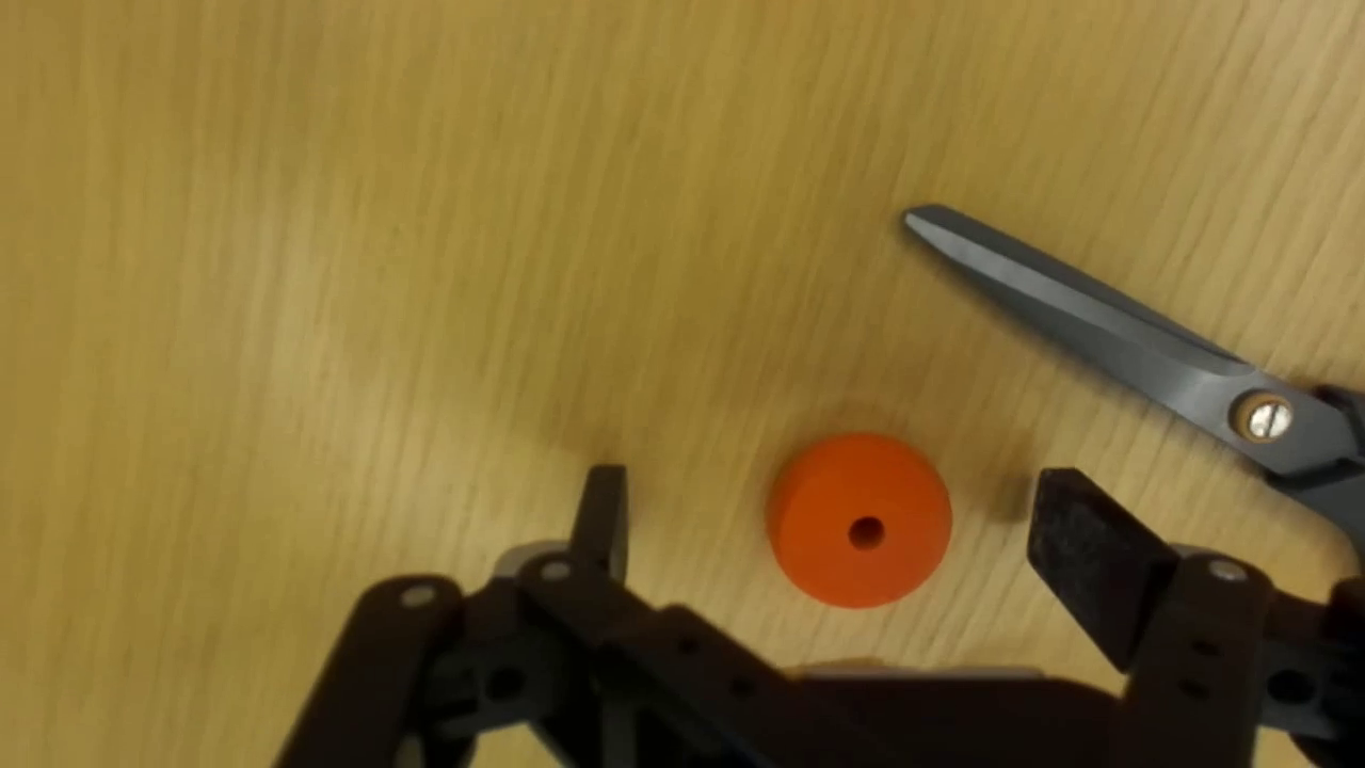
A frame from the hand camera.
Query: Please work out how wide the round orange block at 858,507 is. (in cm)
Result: Approximately 3.6 cm
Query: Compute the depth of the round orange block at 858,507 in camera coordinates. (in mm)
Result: Approximately 153 mm
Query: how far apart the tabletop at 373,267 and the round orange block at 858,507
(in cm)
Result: Approximately 10.3 cm
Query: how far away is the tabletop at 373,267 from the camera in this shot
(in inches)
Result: Approximately 5.7 in
